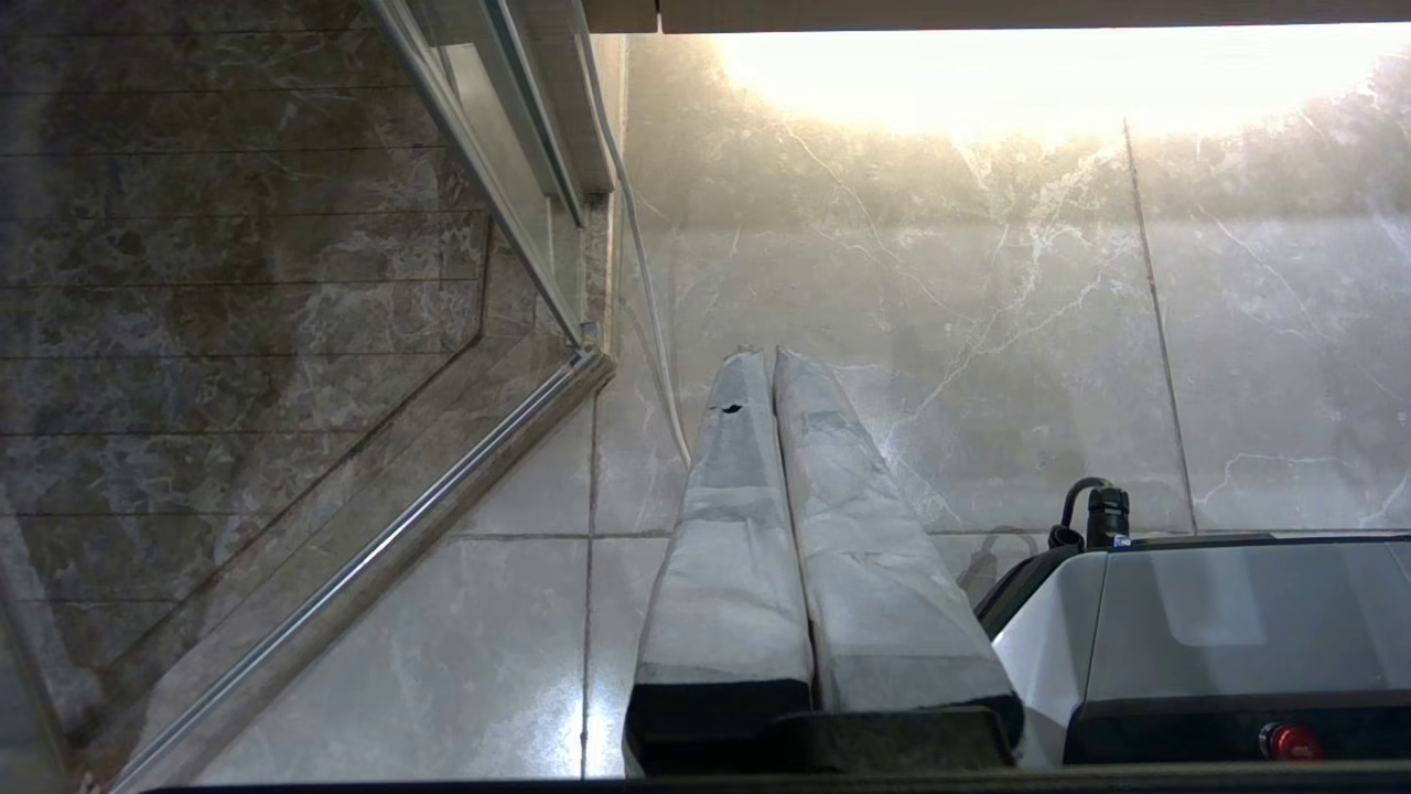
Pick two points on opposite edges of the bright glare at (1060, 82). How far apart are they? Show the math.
Actual span: about 70.6 cm
Edges: (743, 87), (1367, 78)
Apparent span = sqrt((1367 - 743)^2 + (87 - 78)^2) = 624 px
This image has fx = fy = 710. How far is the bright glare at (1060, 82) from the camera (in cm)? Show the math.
Depth = focal length * actual span / apparent span = 710 * 70.6 / 624 = 80.3 cm
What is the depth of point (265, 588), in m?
0.638
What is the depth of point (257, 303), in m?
0.716
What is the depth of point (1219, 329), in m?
0.724
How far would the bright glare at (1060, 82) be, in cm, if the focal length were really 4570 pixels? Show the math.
Depth = focal length * actual span / apparent span = 4570 * 70.6 / 624 = 517.1 cm
